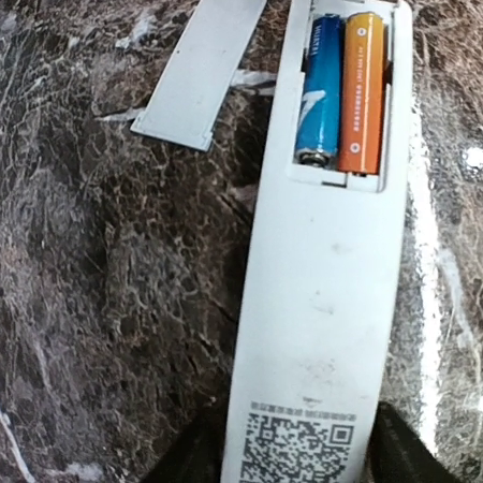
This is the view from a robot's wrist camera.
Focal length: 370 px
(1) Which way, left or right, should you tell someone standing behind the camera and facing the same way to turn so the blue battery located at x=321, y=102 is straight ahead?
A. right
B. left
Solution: A
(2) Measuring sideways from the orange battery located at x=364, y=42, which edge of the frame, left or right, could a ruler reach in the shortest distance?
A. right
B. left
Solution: A
